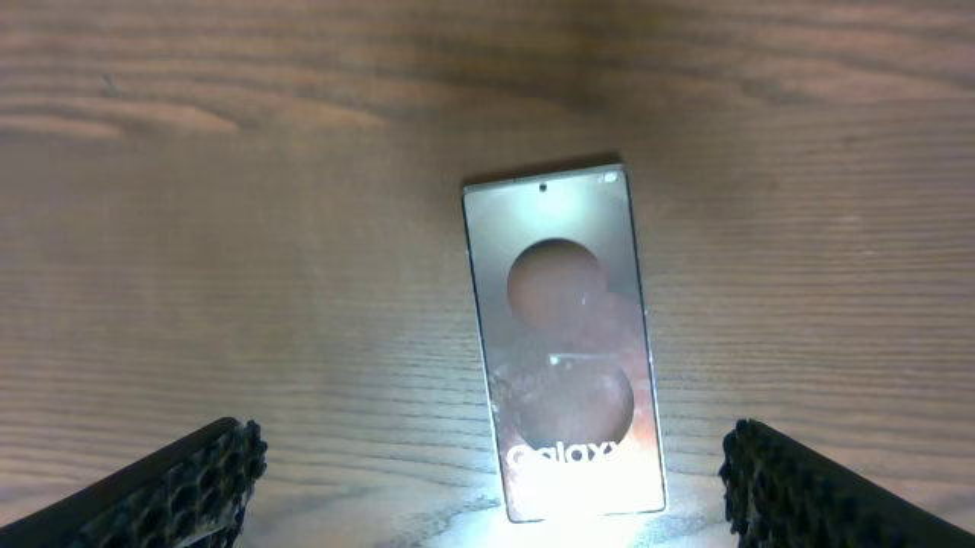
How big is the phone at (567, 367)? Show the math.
Physical size: about 16.1 cm
Edge pixels: (542, 174), (586, 513)
Apparent size = sqrt((586 - 542)^2 + (513 - 174)^2) = 342 px
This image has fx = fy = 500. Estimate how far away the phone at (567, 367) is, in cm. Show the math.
Depth = focal length * physical size / apparent size = 500 * 16.1 / 342 = 23.5 cm
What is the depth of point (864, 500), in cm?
6.6
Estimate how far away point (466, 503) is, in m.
0.246
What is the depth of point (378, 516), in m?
0.250
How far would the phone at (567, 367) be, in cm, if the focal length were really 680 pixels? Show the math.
Depth = focal length * physical size / apparent size = 680 * 16.1 / 342 = 32.0 cm
